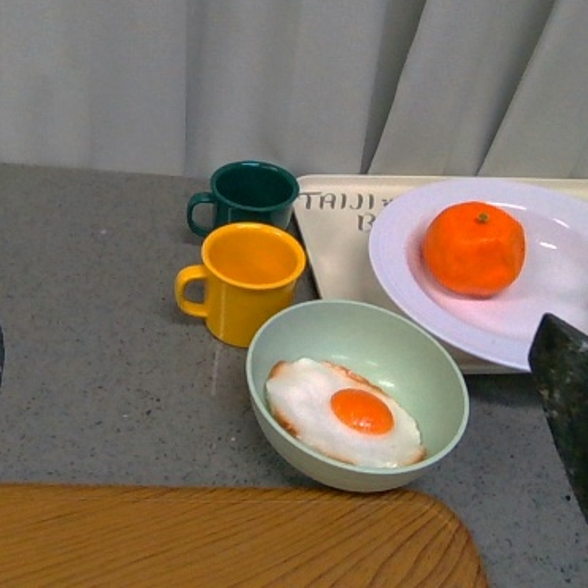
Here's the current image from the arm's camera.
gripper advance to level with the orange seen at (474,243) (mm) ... 335
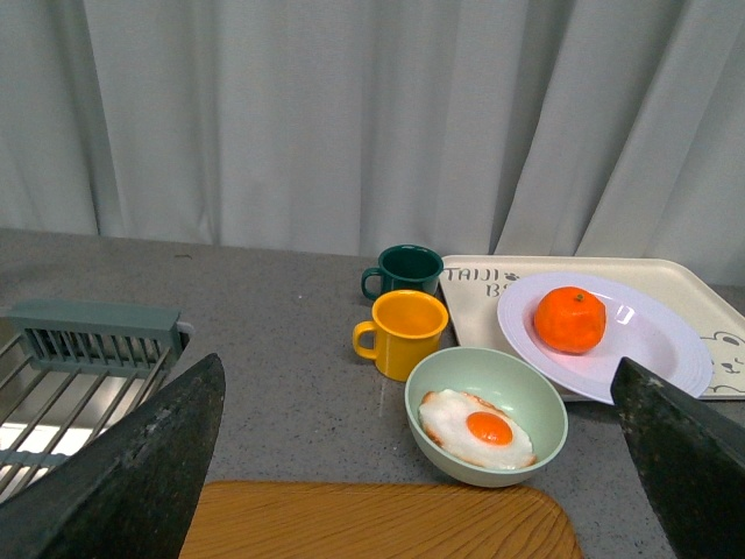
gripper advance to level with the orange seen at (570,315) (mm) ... 332
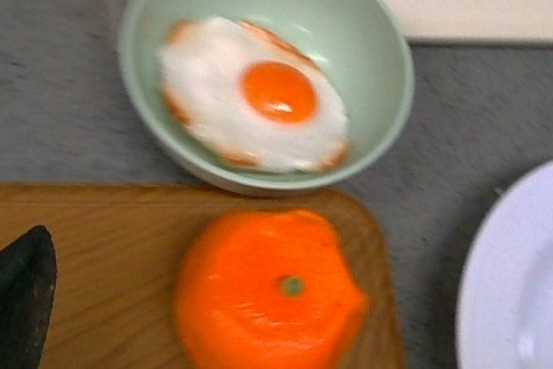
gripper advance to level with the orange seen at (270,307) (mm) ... 86
